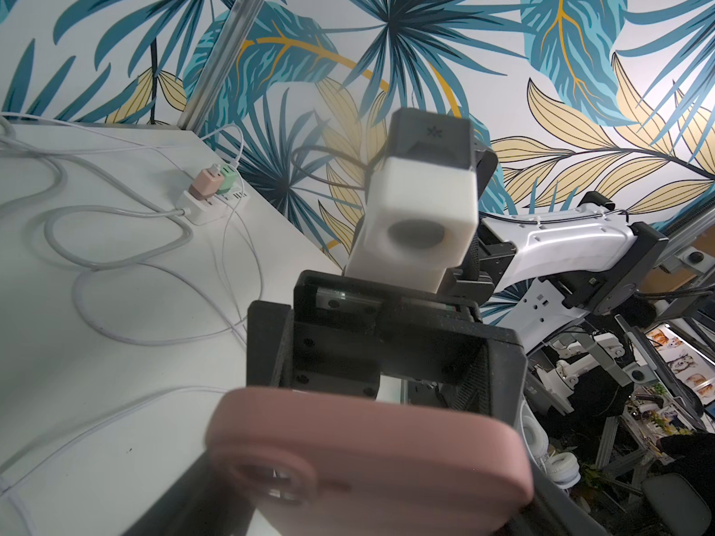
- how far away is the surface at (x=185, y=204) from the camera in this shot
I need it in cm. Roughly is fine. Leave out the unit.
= 51
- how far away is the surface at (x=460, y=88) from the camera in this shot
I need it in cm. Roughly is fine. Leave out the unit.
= 64
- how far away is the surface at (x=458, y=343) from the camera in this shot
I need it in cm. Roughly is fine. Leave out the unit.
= 15
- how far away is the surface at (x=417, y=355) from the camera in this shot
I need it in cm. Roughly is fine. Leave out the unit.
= 16
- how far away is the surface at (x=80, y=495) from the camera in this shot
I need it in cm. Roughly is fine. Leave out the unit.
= 23
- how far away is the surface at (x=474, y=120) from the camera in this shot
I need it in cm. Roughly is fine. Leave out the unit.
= 66
